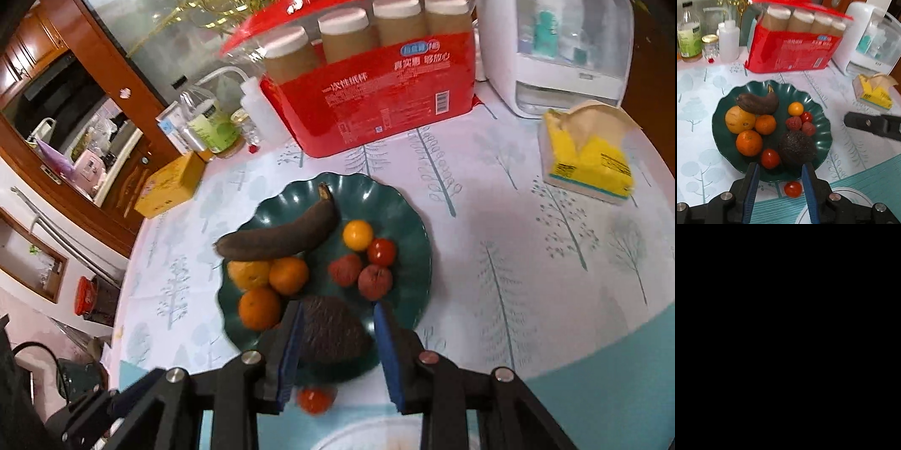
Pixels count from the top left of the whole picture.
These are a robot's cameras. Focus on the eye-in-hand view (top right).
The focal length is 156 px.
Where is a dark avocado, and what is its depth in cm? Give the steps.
Position in the image: (797, 149)
Endpoints: (780, 156), (813, 140)
Span in the image = sqrt((813 - 780)^2 + (156 - 140)^2) = 37 px
Real span: about 6.0 cm
Depth = focal length * real span / span in the image = 156 * 6.0 / 37 = 25.3 cm
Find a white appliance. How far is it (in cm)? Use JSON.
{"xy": [875, 38], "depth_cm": 44.1}
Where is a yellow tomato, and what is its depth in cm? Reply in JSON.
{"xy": [795, 109], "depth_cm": 31.7}
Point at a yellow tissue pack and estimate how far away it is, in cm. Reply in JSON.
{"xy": [875, 91], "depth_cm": 40.5}
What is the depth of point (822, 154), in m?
0.279
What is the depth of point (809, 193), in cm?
9.6
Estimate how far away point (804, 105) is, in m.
0.355
